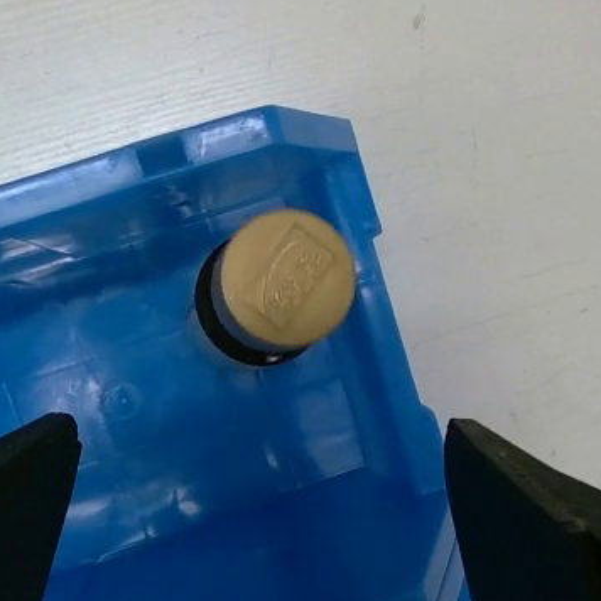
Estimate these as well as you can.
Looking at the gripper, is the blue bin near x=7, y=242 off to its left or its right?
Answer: left
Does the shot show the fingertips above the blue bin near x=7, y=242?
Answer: no
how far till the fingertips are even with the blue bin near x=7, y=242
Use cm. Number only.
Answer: 6.1
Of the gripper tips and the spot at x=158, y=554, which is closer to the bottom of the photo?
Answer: the spot at x=158, y=554
